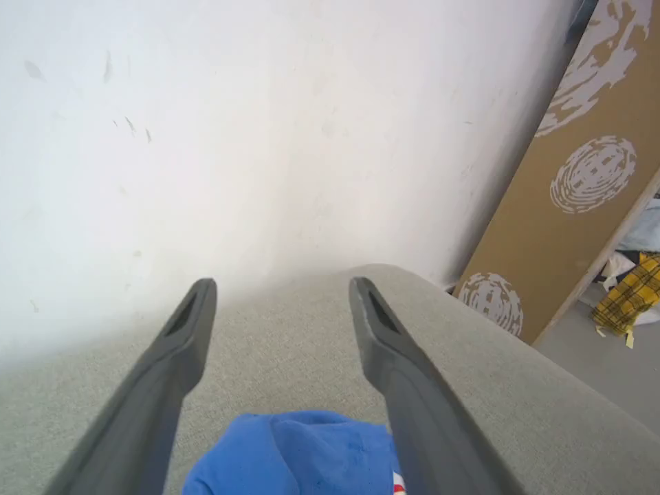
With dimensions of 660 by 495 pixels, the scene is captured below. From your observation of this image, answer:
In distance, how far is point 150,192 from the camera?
39.6 cm

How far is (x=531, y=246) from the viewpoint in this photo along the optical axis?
0.88 metres

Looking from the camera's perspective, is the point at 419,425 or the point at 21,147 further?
the point at 21,147

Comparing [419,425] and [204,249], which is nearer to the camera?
[419,425]

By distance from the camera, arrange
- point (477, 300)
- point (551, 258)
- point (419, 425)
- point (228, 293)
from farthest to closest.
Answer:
1. point (477, 300)
2. point (551, 258)
3. point (228, 293)
4. point (419, 425)

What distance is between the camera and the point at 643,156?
67.7cm

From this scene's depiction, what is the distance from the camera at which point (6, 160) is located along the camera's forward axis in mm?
293

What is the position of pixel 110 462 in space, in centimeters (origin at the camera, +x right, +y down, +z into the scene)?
(-3.5, 3.5, 5.1)

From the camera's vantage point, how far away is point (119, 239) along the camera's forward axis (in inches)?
15.85

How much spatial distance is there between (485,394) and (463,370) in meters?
0.03

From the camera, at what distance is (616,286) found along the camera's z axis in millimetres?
1141

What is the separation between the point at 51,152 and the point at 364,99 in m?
0.42

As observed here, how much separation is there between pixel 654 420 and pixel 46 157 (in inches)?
52.45

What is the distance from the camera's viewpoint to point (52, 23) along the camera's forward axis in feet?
0.87

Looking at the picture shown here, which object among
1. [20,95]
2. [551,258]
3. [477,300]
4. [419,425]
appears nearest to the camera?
[419,425]

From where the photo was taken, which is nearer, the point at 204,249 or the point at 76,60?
the point at 76,60

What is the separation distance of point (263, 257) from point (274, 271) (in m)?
0.04

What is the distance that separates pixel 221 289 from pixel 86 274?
0.20 meters

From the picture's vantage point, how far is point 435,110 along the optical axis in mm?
634

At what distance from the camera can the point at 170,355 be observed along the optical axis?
2.88 inches

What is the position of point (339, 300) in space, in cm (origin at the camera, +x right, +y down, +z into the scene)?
(1.2, 7.5, 49.0)

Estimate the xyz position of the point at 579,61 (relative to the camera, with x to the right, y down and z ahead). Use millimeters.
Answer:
(517, -387, 727)

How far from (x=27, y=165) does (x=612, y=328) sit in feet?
4.96
